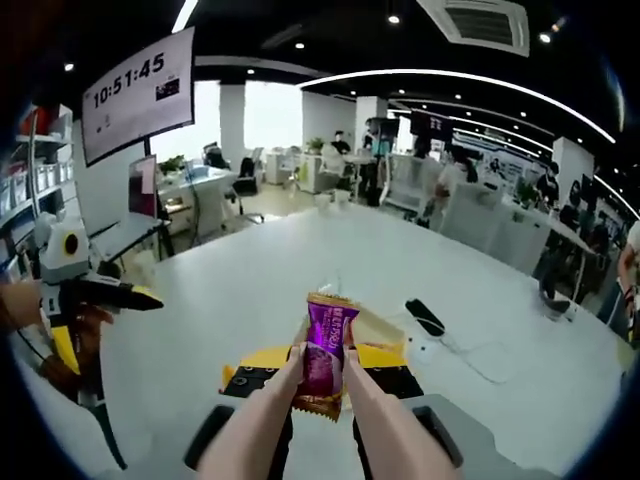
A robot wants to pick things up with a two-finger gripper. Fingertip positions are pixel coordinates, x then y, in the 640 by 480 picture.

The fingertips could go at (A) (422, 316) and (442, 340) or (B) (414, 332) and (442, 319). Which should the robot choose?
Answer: B

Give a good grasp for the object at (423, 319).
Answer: [[413, 330], [436, 314]]

